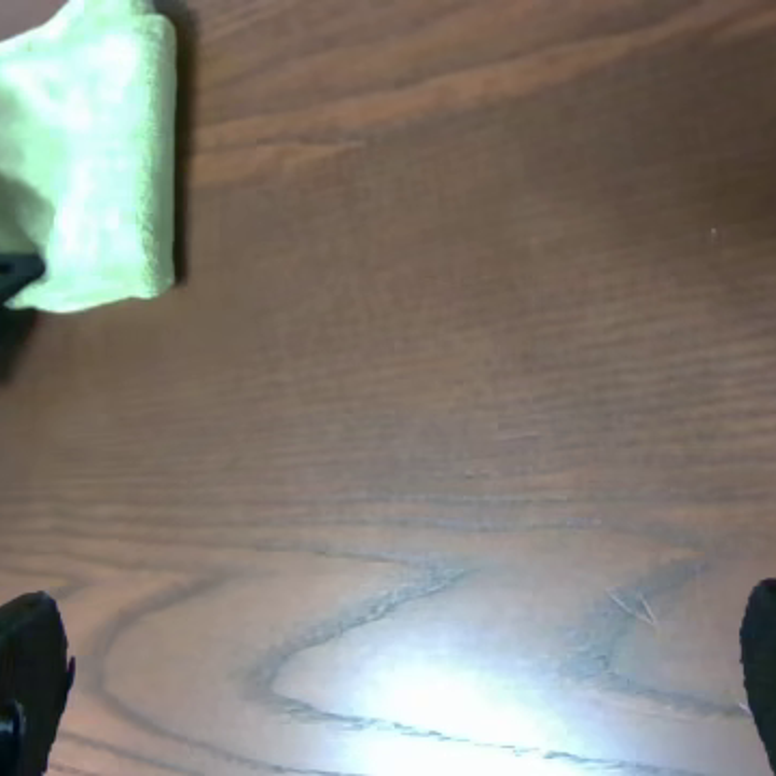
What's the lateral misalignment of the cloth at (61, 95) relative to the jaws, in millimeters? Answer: It's 165 millimeters to the left.
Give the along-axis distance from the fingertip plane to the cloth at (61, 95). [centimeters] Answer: 30.2 centimeters or so.
